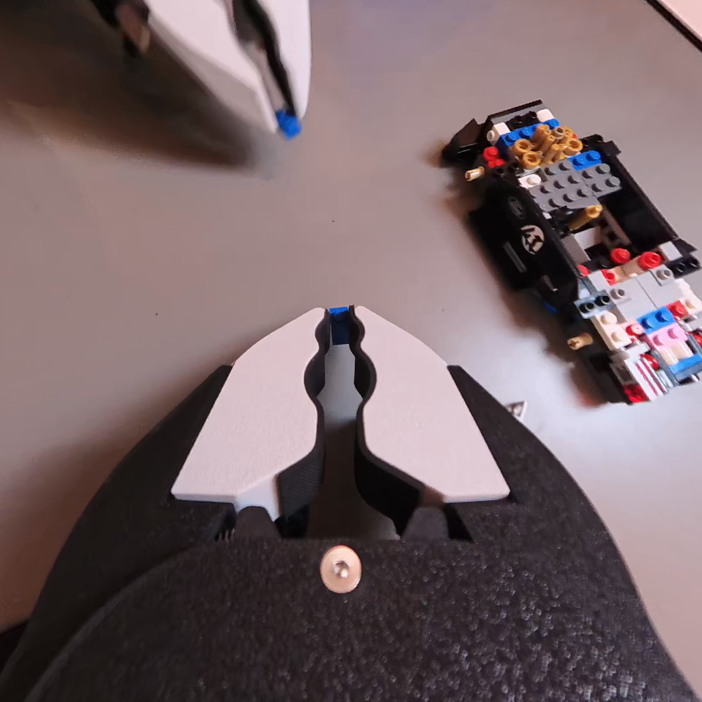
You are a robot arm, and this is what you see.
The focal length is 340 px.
I want to know how far the point at [164, 336] is from the camera. Report lengths in inches. 5.9
Which one's nearer, the point at [311, 166] or the point at [150, 325]? point at [150, 325]
Looking at this photo, what's the depth of the point at [157, 294], in inches? 6.0
How far off is the point at [495, 251] from the point at [150, 325], in inches? 6.7
distance camera the point at [52, 607]
Report lengths in inches. 2.0
Please report the distance between the lens and the point at [495, 251]. Report lengths in inches. 6.8
Estimate the camera's range to the point at [509, 40]. Report lengths in inches. 8.4
How much distance lies between the point at [52, 607] and the point at [164, 336], point to point, in inches? 4.6
